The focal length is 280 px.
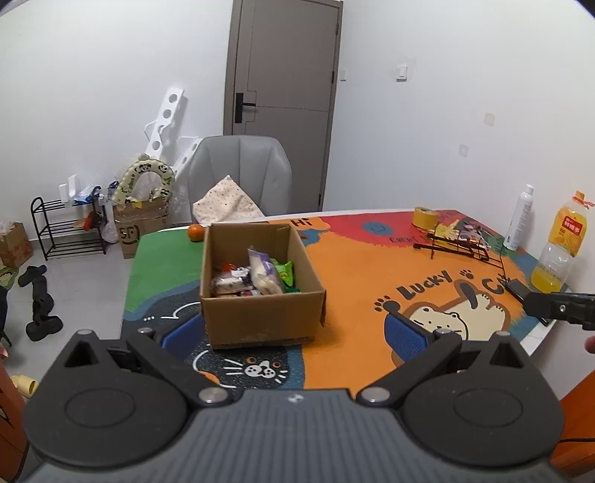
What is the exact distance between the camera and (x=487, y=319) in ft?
1.485

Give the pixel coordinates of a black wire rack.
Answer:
[459, 247]

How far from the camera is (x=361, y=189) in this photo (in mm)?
1888

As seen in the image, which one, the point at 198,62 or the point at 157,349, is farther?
the point at 198,62

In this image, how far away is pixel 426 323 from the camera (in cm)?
44.5

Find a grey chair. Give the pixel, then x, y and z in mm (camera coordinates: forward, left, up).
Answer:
[242, 175], at (1268, 249, 348)

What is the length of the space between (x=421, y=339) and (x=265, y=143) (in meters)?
1.282

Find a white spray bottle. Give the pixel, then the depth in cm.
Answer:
[518, 217], 71.0 cm

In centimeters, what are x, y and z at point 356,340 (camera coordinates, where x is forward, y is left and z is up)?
(40.7, -9.4, -14.2)

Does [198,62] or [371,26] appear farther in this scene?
[198,62]

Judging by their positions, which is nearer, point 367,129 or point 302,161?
point 367,129

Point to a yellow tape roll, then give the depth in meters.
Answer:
(426, 218), 0.801 meters

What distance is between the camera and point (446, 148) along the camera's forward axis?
1.122m

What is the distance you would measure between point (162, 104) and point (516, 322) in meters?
2.182

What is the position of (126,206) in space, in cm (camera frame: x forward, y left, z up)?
(158.3, 111.4, 28.1)

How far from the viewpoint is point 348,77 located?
179.6 cm

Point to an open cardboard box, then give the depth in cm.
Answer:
(260, 316), 34.0 cm

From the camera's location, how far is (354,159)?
6.251ft

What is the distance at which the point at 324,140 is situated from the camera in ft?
7.296

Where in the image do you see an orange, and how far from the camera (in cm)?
(195,232), 63.0 cm

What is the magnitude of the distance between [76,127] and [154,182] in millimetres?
844

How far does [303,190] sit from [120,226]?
60.02 inches

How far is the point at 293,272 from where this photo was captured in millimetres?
492
